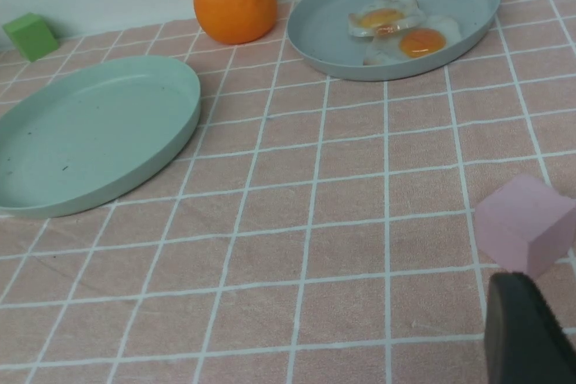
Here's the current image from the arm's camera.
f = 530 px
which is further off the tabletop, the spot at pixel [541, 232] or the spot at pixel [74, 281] the spot at pixel [541, 232]
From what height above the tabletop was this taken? 23.6 cm
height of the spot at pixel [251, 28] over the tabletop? 1.6 cm
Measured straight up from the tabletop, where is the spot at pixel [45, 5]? 3.9 cm
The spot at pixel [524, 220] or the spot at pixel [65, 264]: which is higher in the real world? the spot at pixel [524, 220]
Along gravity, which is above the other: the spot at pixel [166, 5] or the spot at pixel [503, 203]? the spot at pixel [503, 203]
